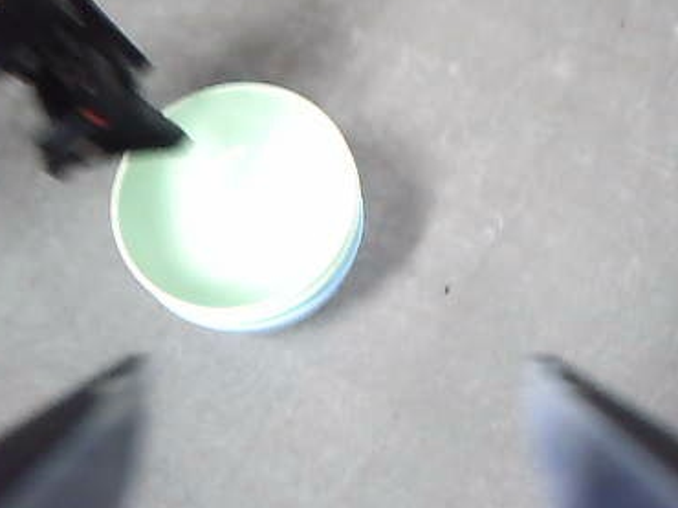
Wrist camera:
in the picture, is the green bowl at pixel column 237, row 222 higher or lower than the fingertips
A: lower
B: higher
B
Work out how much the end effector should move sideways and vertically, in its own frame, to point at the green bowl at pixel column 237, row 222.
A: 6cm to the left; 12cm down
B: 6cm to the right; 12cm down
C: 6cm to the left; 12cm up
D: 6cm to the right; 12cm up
A
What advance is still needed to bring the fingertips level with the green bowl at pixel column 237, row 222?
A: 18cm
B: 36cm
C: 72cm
B
